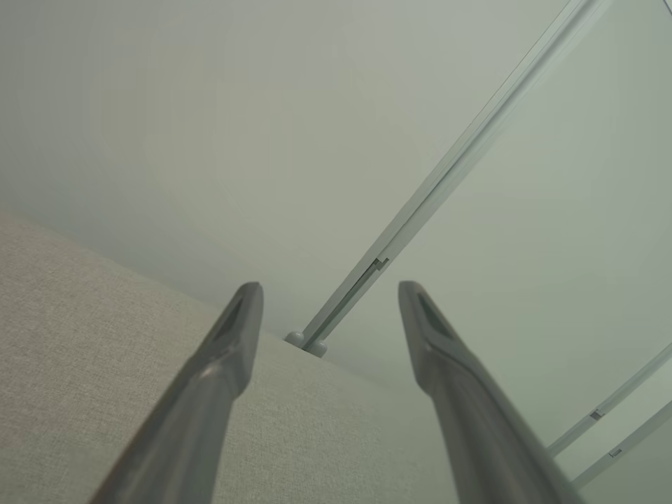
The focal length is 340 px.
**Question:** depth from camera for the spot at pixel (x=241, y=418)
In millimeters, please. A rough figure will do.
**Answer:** 308

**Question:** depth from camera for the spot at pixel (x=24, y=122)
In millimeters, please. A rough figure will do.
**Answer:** 545

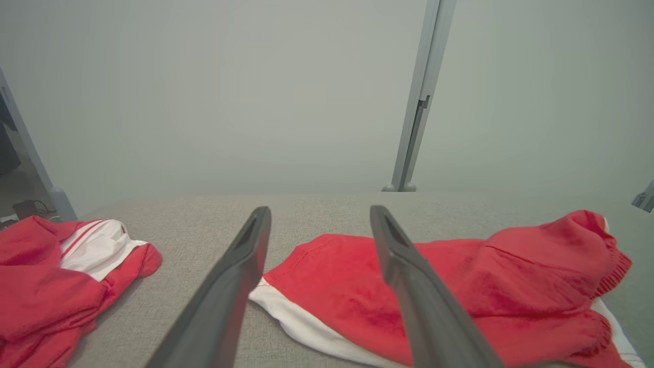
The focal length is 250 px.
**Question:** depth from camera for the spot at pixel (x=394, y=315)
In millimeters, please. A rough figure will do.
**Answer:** 203

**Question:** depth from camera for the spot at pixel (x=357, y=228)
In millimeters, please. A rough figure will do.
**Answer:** 344

